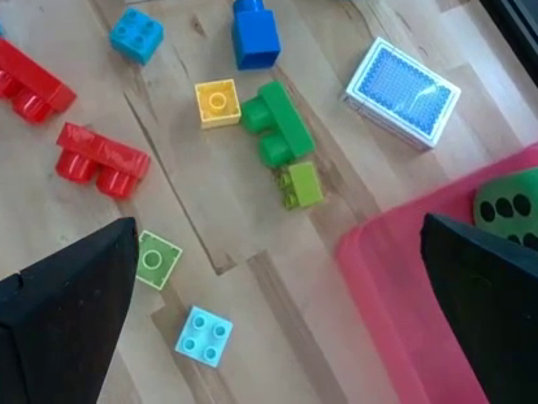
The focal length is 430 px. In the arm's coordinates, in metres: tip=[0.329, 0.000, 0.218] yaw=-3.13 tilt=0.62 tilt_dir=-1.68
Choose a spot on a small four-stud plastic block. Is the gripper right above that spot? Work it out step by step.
Small four-stud plastic block: at (207, 330)
Going straight down, the gripper lands at: (236, 265)
Offset right in the image ≈ -0.021 m
Offset up in the image ≈ -0.047 m
Image right, in the arm's axes = (cos(yaw), sin(yaw)) = (cos(-3.13), sin(-3.13)) = (-1.000, -0.012)
Image up, in the arm's axes = (-sin(yaw), cos(yaw)) = (0.012, -1.000)
Move = offset right · image right + offset up · image up = -0.021 · (-1.000, -0.012) + (-0.047) · (0.012, -1.000) = (0.020, 0.047) m
Goal = tip + move = (0.329, 0.000) + (0.020, 0.047) = (0.349, 0.047) m
Length of the move = √(0.020² + 0.047²) = 0.051 m
Lined up (within 0.02 m)? 0.051 ≥ 0.02, so no
